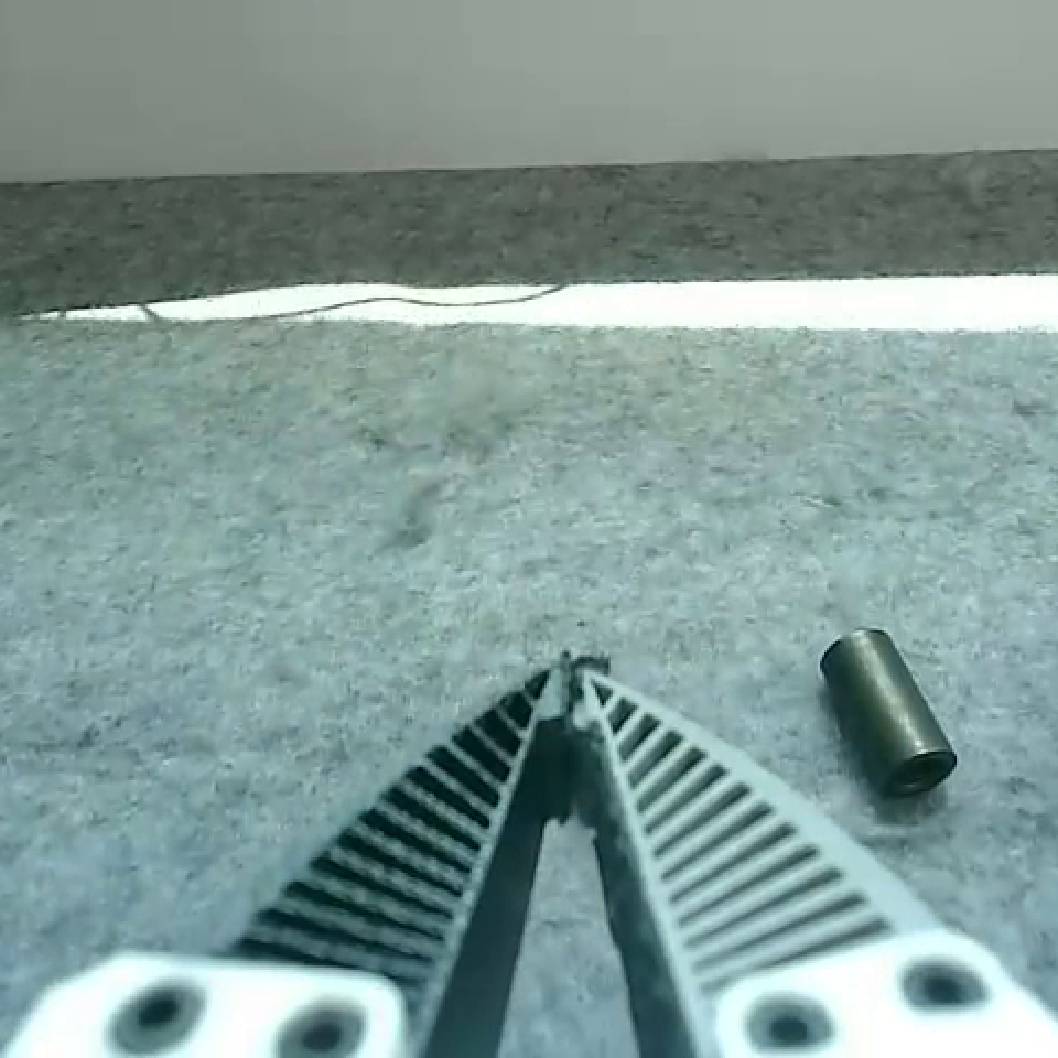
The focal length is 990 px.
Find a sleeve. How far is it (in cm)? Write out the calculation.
Location: (891, 710)
Edge pixels: (839, 640), (924, 793)
Size in pixels = sqrt((924 - 839)^2 + (793 - 640)^2) = 175 px
Physical size ≈ 3.8 cm
Distance from the camera = focal length * physical size / size in pixels = 990 * 3.8 / 175 = 21.5 cm
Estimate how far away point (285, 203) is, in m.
0.424
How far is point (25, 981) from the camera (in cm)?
19.8
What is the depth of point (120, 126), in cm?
43.8
